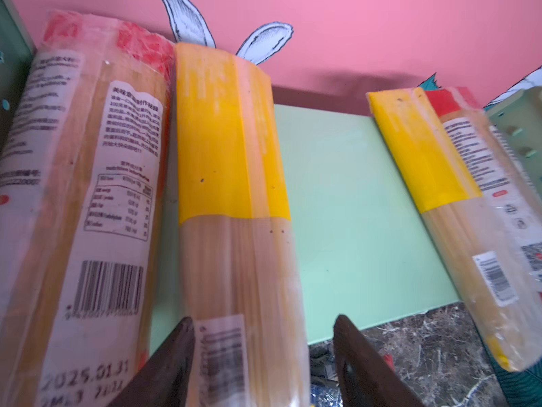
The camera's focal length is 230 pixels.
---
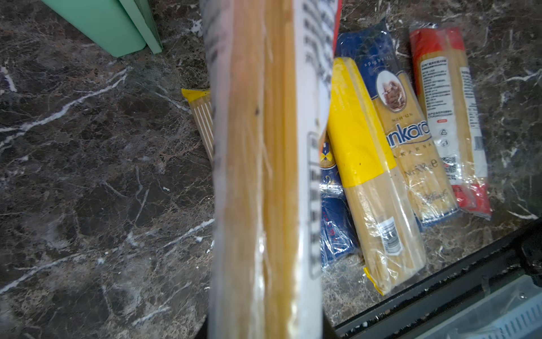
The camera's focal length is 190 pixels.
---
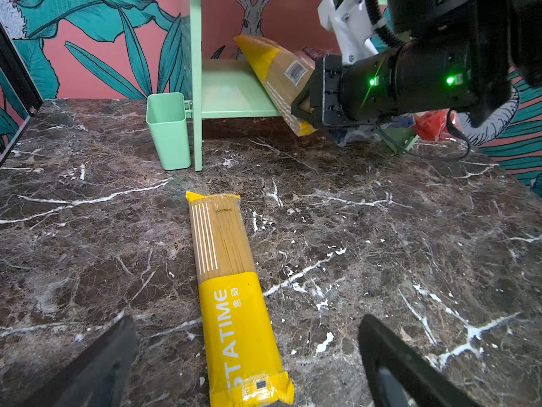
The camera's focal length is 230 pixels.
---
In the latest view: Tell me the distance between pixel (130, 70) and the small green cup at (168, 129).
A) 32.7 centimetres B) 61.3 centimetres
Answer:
A)
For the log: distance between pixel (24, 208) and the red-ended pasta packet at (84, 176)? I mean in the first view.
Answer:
2.5 centimetres.
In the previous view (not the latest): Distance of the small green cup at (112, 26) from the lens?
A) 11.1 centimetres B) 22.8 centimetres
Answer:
B)
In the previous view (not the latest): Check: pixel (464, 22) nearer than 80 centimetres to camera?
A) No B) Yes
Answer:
B)
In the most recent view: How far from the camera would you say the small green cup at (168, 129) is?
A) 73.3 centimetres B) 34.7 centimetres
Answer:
B)
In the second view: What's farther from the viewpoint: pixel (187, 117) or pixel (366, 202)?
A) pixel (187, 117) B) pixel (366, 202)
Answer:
A)
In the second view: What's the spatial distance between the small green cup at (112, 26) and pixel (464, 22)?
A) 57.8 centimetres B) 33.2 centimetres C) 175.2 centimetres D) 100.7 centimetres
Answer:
A)
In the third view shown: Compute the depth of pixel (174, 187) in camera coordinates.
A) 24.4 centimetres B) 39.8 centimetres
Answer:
B)
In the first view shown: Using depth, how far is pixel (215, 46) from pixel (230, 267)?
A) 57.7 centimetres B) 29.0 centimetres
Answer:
B)
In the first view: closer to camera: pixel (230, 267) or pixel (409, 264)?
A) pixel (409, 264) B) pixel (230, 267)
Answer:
B)
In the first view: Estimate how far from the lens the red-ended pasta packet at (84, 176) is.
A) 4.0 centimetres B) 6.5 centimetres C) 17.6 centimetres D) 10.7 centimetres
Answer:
D)
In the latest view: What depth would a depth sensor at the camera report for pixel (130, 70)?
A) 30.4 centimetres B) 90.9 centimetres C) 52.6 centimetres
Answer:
C)
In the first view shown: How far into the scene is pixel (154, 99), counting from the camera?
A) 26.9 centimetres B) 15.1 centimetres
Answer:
B)
